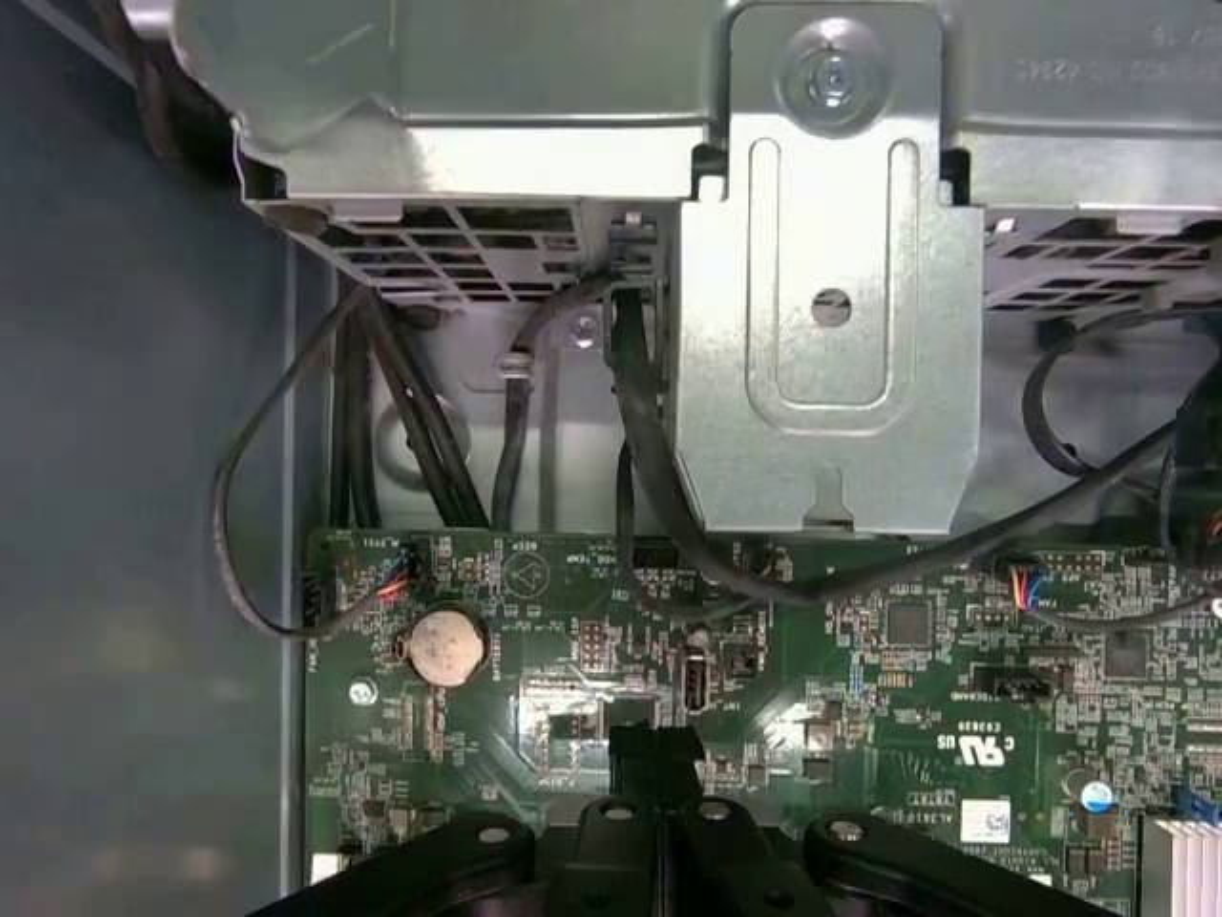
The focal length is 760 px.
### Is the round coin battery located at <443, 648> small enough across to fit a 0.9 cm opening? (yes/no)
no

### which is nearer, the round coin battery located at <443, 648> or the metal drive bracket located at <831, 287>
The metal drive bracket is closest.

